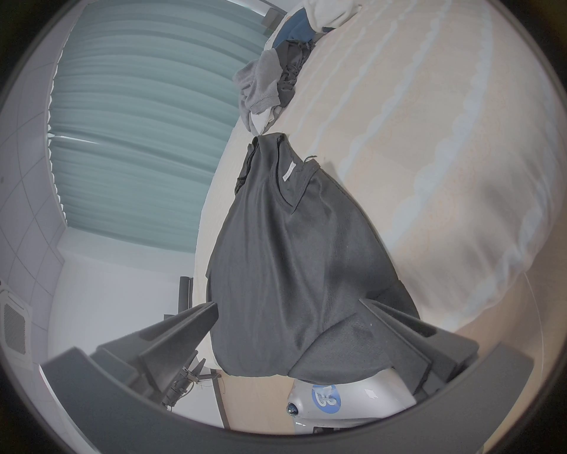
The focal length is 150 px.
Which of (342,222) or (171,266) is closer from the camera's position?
(342,222)

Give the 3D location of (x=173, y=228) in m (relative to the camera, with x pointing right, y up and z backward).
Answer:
(-1.661, -0.026, -2.010)

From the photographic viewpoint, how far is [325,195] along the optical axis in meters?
0.147

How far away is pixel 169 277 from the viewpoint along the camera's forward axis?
81.11 inches

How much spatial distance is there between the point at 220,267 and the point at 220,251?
0.058m

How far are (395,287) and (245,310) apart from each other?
249mm

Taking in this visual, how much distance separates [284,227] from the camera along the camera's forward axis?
0.213 metres

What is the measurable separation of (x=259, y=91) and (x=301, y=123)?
0.160 m

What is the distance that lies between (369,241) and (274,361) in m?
0.200

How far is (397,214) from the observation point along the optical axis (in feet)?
0.311

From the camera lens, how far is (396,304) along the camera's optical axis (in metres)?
0.082

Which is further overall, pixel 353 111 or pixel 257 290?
pixel 257 290

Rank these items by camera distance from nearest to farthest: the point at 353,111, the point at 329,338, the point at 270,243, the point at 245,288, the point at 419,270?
1. the point at 419,270
2. the point at 329,338
3. the point at 353,111
4. the point at 270,243
5. the point at 245,288

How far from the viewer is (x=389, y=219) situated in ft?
0.328

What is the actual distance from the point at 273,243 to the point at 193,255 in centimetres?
283.6

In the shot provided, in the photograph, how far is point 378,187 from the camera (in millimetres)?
110

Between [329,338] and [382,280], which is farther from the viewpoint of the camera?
[329,338]

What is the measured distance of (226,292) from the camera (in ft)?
1.161

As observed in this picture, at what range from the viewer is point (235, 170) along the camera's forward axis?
548 mm

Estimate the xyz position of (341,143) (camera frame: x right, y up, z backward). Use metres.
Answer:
(0.066, 0.094, -0.153)

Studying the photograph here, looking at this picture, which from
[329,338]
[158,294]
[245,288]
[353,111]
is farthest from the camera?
[158,294]

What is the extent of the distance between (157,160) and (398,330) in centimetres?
202.3

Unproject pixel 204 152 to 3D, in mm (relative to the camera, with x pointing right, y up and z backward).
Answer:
(-834, 798, -1422)
